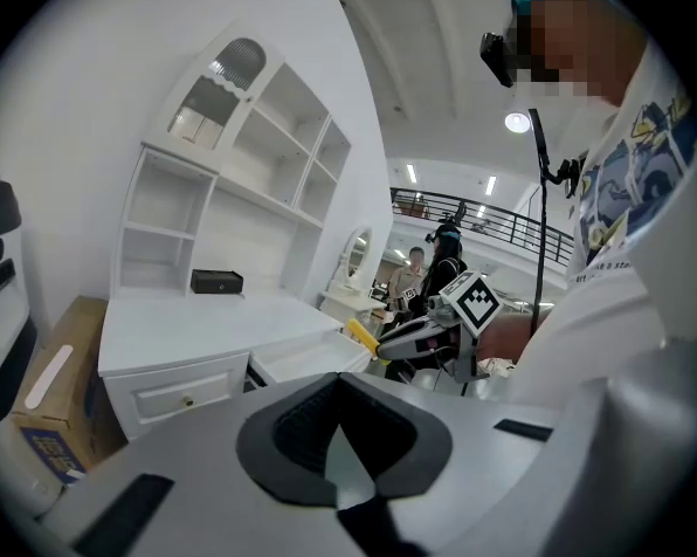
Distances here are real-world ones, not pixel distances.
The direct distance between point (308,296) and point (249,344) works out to 41.5 inches.
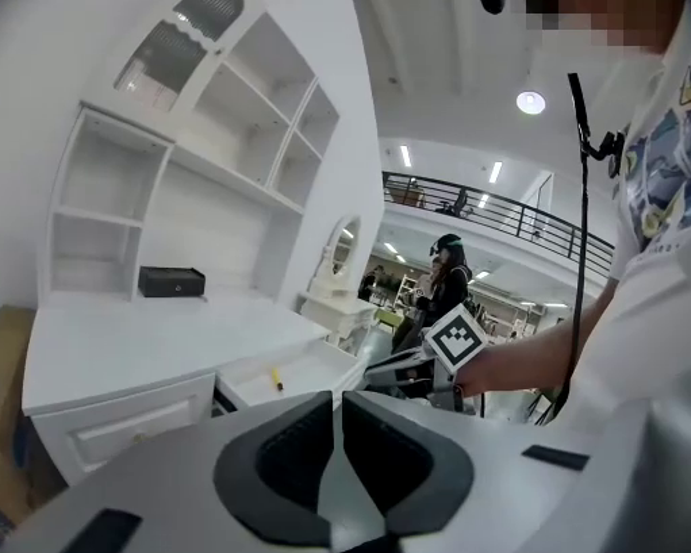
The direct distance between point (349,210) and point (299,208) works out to 37.8 inches.
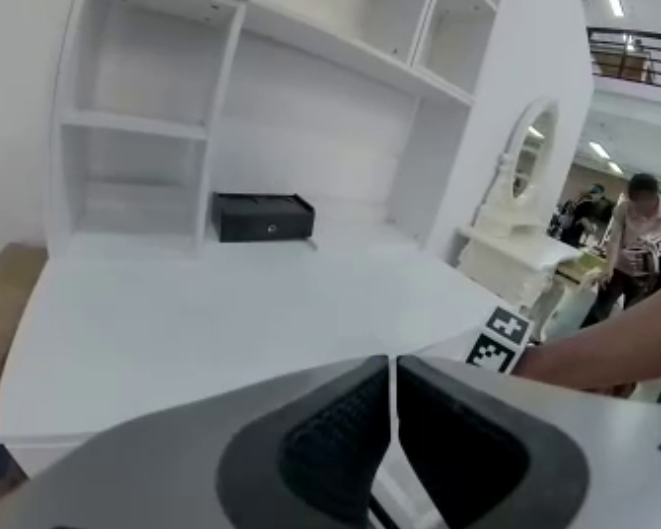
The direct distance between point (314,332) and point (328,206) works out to 21.5 inches.
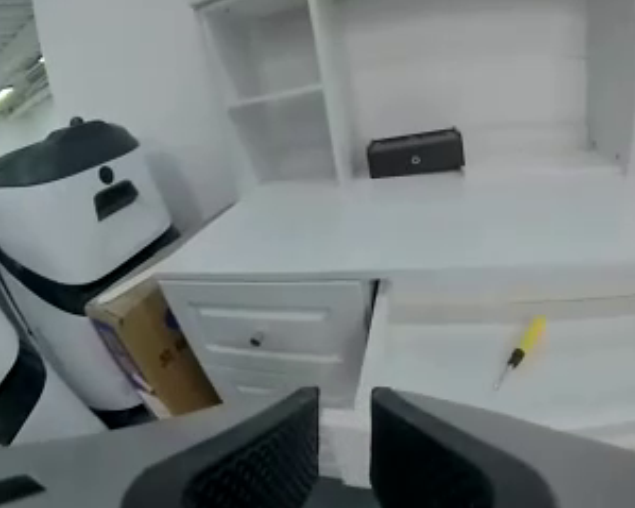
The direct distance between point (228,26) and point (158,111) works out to 20.5 inches.
